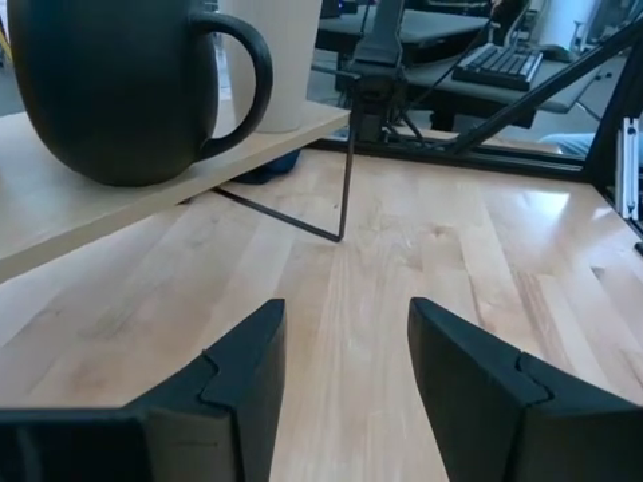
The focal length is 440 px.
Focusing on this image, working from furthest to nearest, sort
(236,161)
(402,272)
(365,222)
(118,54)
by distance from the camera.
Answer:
(365,222) → (402,272) → (236,161) → (118,54)

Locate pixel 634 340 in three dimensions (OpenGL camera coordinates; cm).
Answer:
(28.1, -9.0, -39.4)

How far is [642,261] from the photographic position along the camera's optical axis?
515 millimetres

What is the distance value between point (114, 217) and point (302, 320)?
20.0 cm

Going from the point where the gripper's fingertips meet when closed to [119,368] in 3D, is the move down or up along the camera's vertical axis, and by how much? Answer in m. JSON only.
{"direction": "down", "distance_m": 0.077}

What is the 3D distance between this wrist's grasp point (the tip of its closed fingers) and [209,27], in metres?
0.176

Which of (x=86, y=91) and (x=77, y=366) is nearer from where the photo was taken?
(x=86, y=91)

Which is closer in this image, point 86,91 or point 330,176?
point 86,91

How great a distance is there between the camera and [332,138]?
740mm

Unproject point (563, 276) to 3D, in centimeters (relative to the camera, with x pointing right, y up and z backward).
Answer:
(26.1, -3.8, -47.4)

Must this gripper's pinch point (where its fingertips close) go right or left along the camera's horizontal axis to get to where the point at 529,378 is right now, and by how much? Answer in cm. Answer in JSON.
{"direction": "right", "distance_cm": 2.5}

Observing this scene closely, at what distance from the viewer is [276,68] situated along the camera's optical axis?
0.309 metres

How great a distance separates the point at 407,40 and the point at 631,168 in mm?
588

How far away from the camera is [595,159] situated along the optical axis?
2.258 feet

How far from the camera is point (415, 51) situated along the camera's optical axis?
1.064 metres

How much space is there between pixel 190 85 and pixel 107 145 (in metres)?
0.052

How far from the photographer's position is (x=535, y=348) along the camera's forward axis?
37.7 cm

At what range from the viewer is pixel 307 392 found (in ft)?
1.047

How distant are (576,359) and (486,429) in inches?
14.16

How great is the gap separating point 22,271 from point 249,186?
1.382 ft

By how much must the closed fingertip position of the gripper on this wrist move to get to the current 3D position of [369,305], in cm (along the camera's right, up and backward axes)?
(3.7, -4.0, -29.9)

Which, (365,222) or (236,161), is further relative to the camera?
(365,222)

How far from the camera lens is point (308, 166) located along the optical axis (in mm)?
684

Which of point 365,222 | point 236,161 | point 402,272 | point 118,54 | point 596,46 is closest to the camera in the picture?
point 118,54

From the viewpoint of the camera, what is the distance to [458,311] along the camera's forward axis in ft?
1.348

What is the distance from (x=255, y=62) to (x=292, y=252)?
10.76 inches

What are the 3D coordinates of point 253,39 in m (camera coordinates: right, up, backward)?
(-0.034, 0.101, -0.218)
